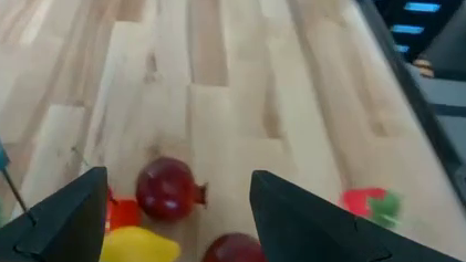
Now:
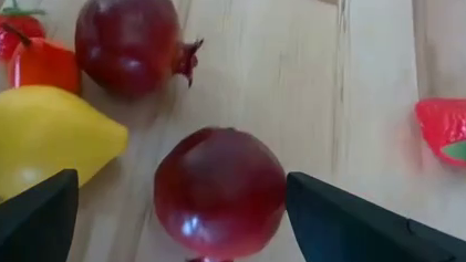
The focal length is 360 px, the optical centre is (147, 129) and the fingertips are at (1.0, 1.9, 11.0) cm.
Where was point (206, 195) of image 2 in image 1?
out of view
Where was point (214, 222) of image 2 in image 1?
out of view
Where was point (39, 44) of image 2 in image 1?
[120, 202]
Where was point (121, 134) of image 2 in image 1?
[175, 247]
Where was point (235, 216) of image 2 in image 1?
out of view
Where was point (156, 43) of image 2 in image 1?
[184, 190]
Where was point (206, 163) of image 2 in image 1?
[228, 254]
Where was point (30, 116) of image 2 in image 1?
[126, 248]
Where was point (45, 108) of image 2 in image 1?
[133, 240]
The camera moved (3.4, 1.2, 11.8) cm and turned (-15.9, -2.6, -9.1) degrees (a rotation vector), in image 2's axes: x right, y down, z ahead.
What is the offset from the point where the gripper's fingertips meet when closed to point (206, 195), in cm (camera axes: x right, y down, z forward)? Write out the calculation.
Same point in image 1: out of view, so can't triangulate
Depth ~ 12.2 cm
Right of the camera = (x - centre x) * depth / focal length = (206 - 147) * 12.2 / 360 = 2.0 cm
Down from the camera = (y - centre y) * depth / focal length = (195 - 129) * 12.2 / 360 = 2.2 cm
Offset = (right, down, depth) - fingertips = (2.0, 2.2, 12.2) - (1.0, 1.9, 11.0) = (1.0, 0.3, 1.2) cm
If I closed now, would that point be between the fingertips? maybe
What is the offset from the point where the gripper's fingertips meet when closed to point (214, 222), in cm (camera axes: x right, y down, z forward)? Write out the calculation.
Same point in image 1: out of view, so can't triangulate
Depth ~ 12.1 cm
Right of the camera = (x - centre x) * depth / focal length = (214 - 147) * 12.1 / 360 = 2.3 cm
Down from the camera = (y - centre y) * depth / focal length = (222 - 129) * 12.1 / 360 = 3.1 cm
Offset = (right, down, depth) - fingertips = (2.3, 3.1, 12.1) - (1.0, 1.9, 11.0) = (1.3, 1.2, 1.1) cm
If I closed now, would that point be between the fingertips? maybe
